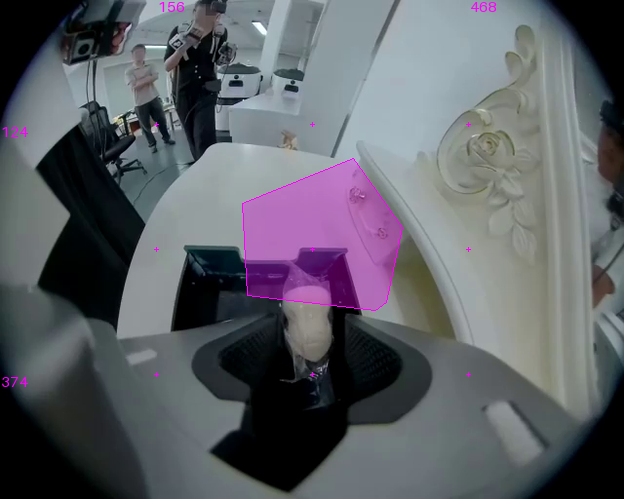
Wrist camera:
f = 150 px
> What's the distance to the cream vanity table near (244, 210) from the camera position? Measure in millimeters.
Approximately 211 mm.
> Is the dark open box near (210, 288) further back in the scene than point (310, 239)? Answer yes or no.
No.
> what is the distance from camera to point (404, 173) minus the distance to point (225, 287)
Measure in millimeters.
Approximately 49 mm.
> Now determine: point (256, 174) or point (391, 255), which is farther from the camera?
Point (256, 174).
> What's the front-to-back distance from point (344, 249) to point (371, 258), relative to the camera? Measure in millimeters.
Approximately 73 mm.
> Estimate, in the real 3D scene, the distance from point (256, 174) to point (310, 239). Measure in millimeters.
Approximately 172 mm.
